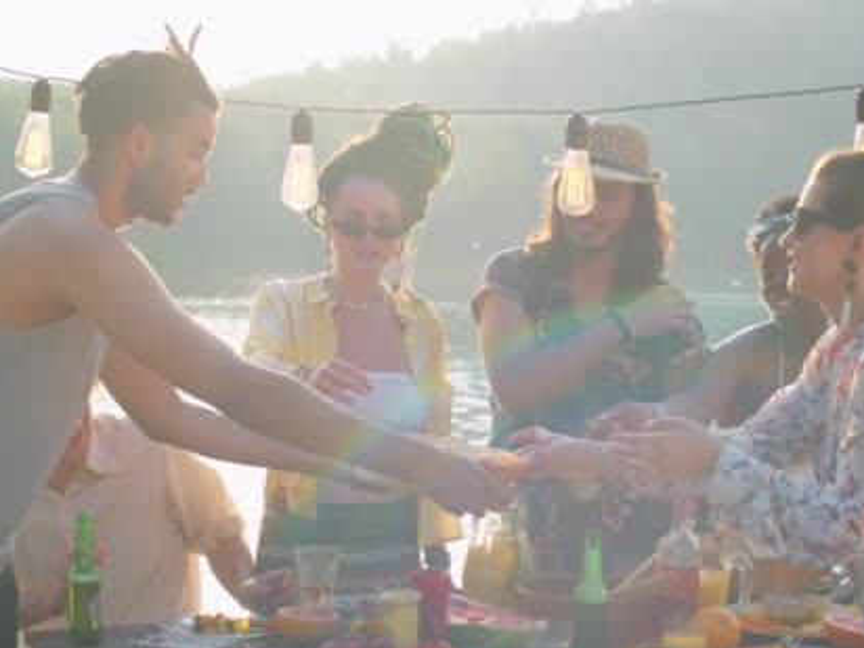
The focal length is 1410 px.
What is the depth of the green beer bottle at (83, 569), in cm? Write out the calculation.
Edge pixels: (84, 511), (83, 644)
True size ≈ 29.4 cm
Size in pixels = √((84 - 83)² + (644 - 511)²) = 133 px
Distance from the camera = focal length × true size / size in pixels = 1410 × 29.4 / 133 = 311.7 cm
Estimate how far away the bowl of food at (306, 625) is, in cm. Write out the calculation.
Edge pixels: (272, 621), (340, 623)
True size ≈ 15.1 cm
Size in pixels = √((340 - 272)² + (623 - 621)²) = 68 px
Distance from the camera = focal length × true size / size in pixels = 1410 × 15.1 / 68 = 313.1 cm
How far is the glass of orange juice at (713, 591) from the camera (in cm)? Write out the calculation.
Edge pixels: (713, 567), (713, 607)
True size ≈ 9.1 cm
Size in pixels = 607 - 567 = 40 px
Distance from the camera = focal length × true size / size in pixels = 1410 × 9.1 / 40 = 320.8 cm
